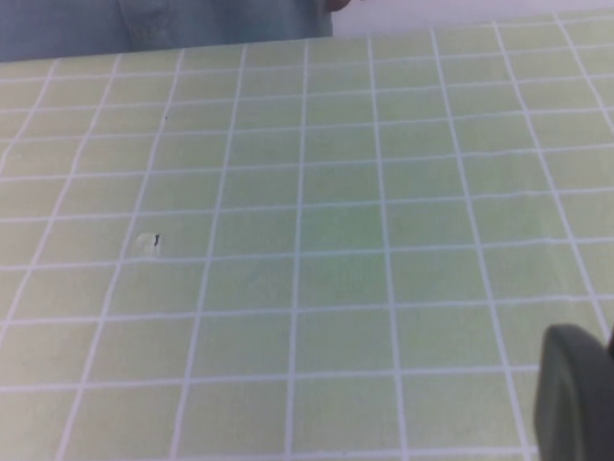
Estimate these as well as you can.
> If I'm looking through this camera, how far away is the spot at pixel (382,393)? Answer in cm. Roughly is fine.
~33 cm
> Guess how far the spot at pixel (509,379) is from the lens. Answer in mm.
~325 mm
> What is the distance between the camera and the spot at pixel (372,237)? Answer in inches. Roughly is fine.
~16 in
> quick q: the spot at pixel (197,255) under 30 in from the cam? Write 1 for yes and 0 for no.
1
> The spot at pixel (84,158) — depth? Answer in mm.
~494 mm
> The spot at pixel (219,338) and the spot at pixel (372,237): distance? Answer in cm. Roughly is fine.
~11 cm
